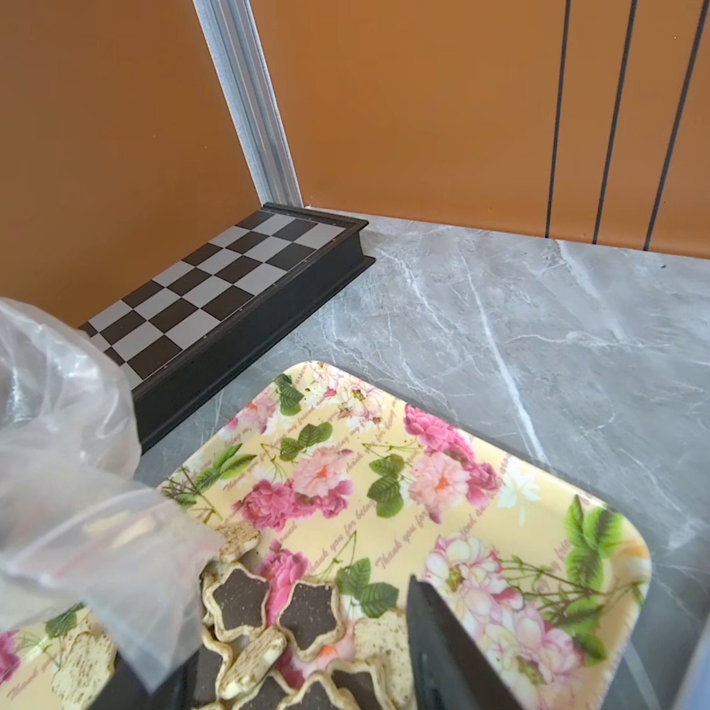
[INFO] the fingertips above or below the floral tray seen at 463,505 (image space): below
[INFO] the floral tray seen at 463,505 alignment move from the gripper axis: 7.7 cm right, then 6.2 cm down
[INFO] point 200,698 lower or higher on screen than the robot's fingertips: lower
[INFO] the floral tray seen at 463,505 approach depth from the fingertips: 9.5 cm
